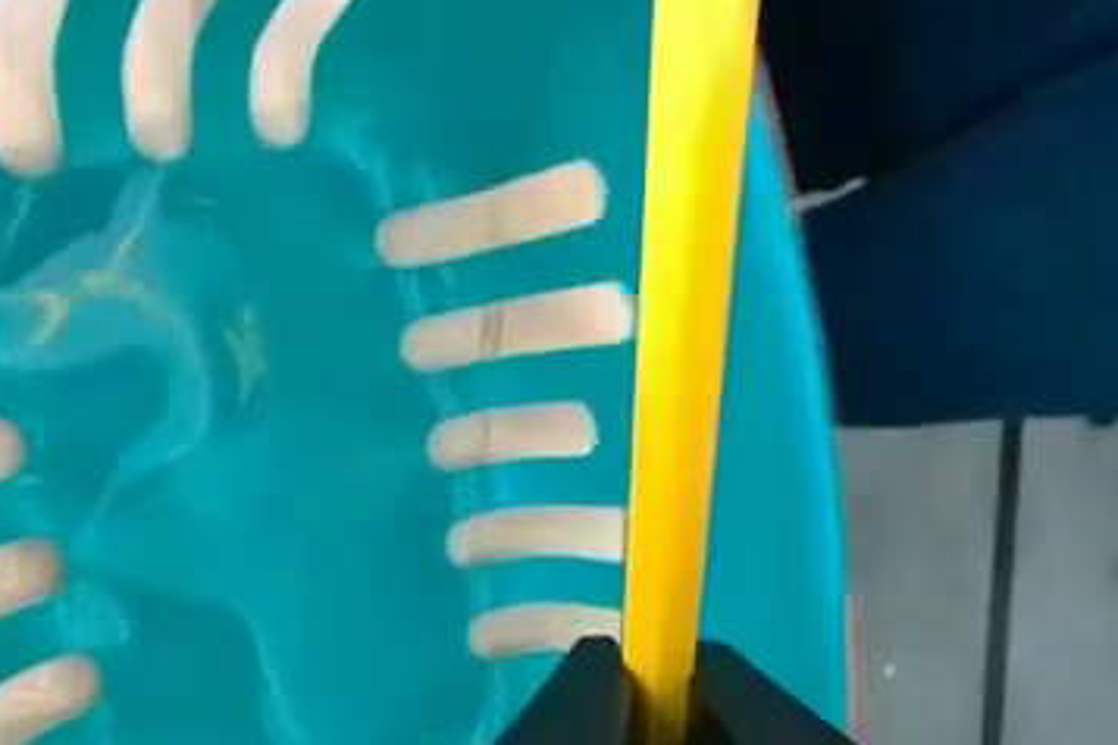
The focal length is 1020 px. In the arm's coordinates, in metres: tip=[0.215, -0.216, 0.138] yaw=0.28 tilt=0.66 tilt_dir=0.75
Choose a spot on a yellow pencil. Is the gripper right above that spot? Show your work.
Yellow pencil: at (684, 317)
Where the gripper would land: (242, 565)
Offset right in the picture ≈ -0.013 m (measured parallel to the ground, though from here the point appears right of the landing spot)
Offset up in the picture ≈ 0.037 m
Picture right, in the arm's axes = (cos(yaw), sin(yaw)) = (cos(0.28), sin(0.28)) = (0.961, 0.276)
Picture up, in the arm's axes = (-sin(yaw), cos(yaw)) = (-0.276, 0.961)
Move = offset right × picture right + offset up × picture up = -0.013 × (0.961, 0.276) + 0.037 × (-0.276, 0.961) = (-0.023, 0.032) m
Target = tip + move = (0.215, -0.216) + (-0.023, 0.032) = (0.192, -0.184) m
Distance to move = √((-0.023)² + 0.032²) = 0.039 m
Lined up (within 0.02 m)? 0.039 ≥ 0.02, so no
